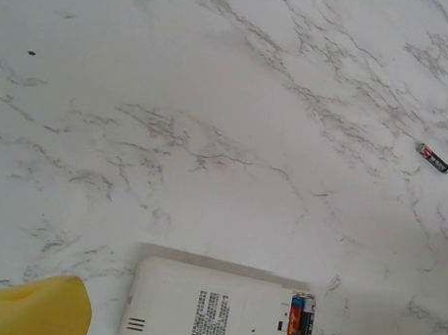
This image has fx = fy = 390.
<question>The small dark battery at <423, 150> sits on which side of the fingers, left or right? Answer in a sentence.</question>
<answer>I'd say right.</answer>
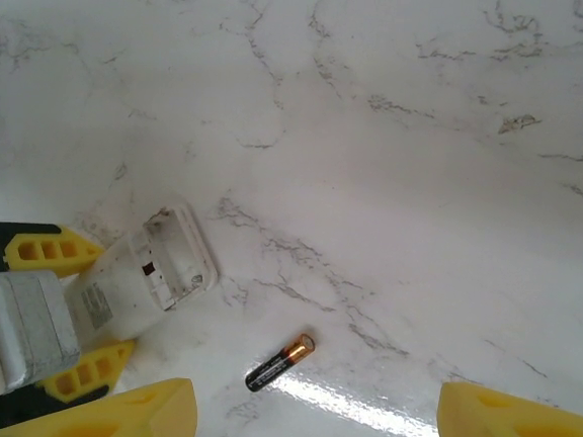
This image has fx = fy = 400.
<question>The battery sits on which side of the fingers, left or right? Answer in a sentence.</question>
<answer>I'd say left.</answer>
